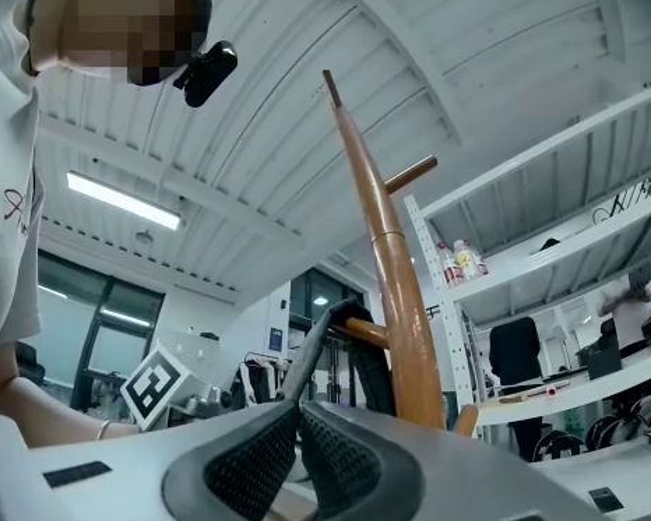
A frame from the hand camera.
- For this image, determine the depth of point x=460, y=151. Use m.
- Approx. 1.58 m.
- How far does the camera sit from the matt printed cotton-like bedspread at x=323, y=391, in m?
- Not in view.
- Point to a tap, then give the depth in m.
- Not in this picture.
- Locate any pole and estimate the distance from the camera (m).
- x=394, y=301, 0.15 m
